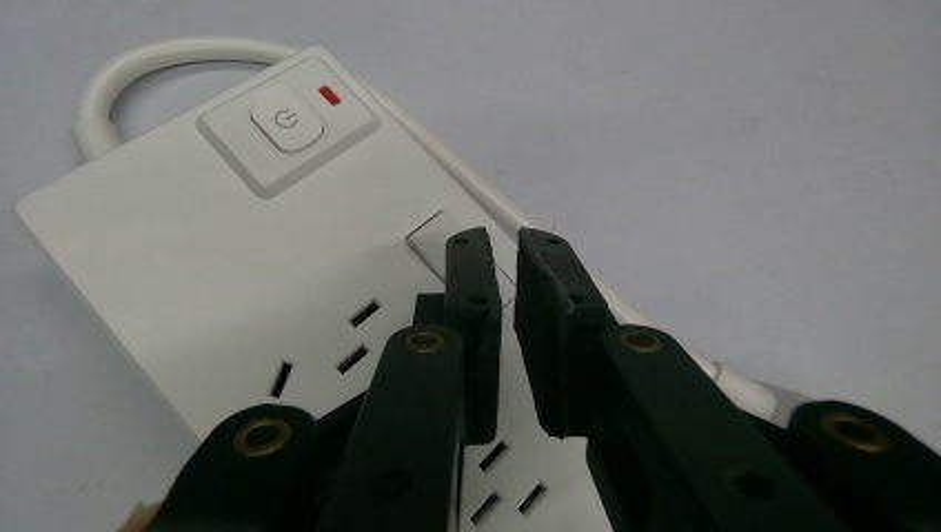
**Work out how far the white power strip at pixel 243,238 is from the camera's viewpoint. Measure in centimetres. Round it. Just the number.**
11

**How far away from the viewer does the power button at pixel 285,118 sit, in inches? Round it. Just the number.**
5

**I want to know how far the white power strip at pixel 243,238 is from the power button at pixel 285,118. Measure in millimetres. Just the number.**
34

